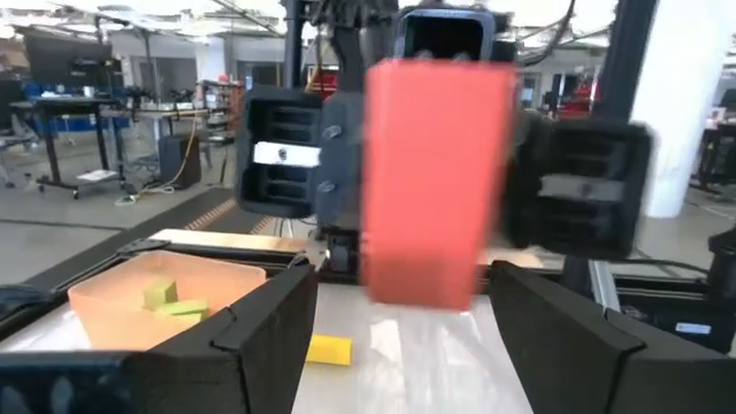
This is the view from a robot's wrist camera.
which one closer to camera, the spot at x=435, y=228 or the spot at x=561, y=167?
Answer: the spot at x=435, y=228
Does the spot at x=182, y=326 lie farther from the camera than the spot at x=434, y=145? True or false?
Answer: true
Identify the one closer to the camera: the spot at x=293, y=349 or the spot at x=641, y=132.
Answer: the spot at x=293, y=349
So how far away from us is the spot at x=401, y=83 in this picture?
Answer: 9.4 cm
